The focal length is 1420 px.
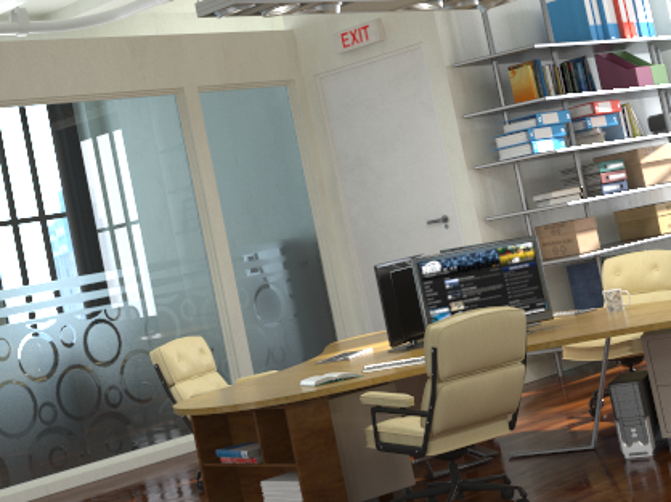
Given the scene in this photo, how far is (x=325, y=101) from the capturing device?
13.5 metres

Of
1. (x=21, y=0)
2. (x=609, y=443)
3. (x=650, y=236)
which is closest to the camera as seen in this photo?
(x=609, y=443)

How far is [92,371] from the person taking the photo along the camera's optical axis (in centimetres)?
1118

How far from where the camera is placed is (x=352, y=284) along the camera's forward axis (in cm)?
1351

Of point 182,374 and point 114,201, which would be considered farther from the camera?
point 114,201

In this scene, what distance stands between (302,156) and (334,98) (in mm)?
608

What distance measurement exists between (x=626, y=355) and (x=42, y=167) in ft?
14.8

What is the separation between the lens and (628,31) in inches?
544

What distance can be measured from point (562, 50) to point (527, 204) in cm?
143

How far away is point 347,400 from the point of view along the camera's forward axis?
7.97 metres

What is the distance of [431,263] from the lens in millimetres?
8678

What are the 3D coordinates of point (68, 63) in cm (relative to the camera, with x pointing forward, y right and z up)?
(1134, -214, 152)

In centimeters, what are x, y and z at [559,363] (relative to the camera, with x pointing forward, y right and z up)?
(1280, 183, -94)

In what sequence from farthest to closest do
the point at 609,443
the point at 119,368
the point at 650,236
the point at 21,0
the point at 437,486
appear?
the point at 650,236, the point at 21,0, the point at 119,368, the point at 609,443, the point at 437,486

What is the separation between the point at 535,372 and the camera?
504 inches

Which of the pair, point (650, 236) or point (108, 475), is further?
point (650, 236)

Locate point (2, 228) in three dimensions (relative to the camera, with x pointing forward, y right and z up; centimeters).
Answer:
(1070, -253, 17)

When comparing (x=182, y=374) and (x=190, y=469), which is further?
(x=190, y=469)

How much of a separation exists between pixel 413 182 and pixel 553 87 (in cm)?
142

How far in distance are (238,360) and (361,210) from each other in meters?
1.97

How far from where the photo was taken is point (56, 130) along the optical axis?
11.3 m

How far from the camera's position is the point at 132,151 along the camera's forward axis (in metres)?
11.9

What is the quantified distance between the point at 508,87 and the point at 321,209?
1.97 metres
